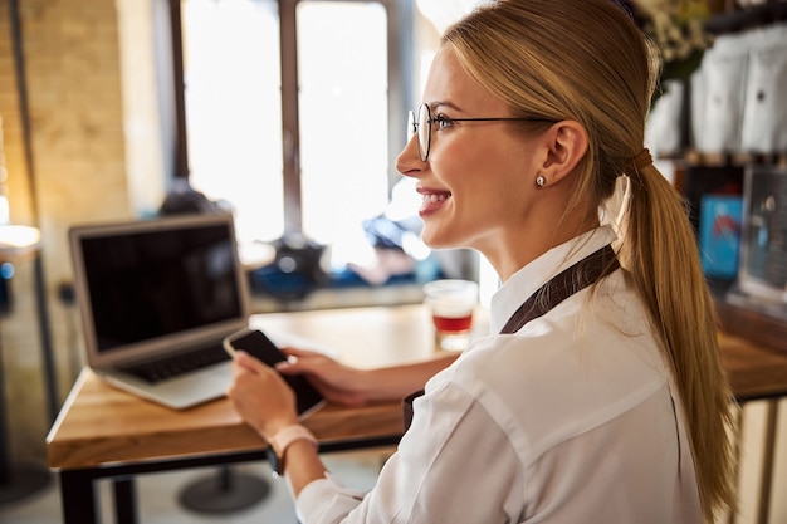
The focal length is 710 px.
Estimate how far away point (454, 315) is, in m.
1.651
